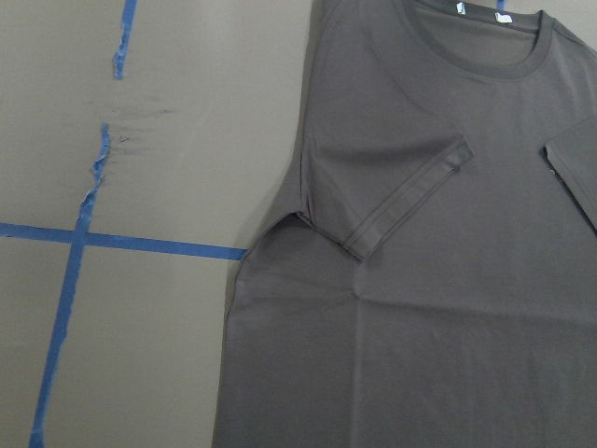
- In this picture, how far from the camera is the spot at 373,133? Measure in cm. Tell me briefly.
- From the lens, the spot at 373,133 is about 42.1 cm away.
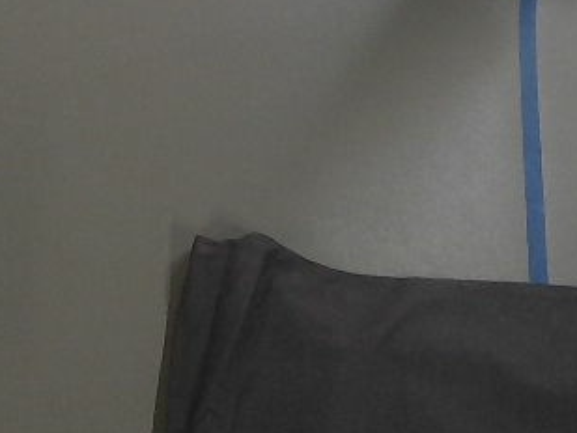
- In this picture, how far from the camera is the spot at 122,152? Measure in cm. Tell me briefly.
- From the lens, the spot at 122,152 is about 40.7 cm away.
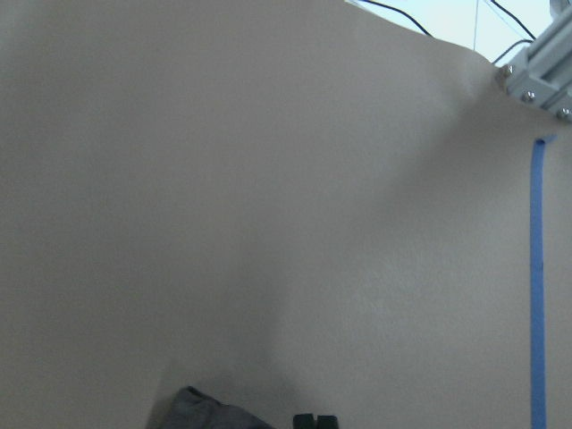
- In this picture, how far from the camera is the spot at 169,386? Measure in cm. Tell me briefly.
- From the lens, the spot at 169,386 is about 19.4 cm away.
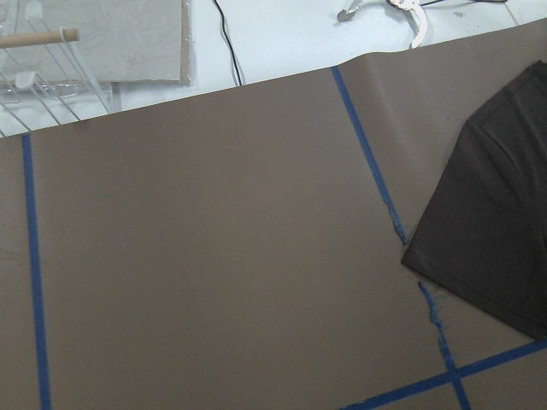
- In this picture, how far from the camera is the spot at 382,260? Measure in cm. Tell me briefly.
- From the lens, the spot at 382,260 is about 45.6 cm away.
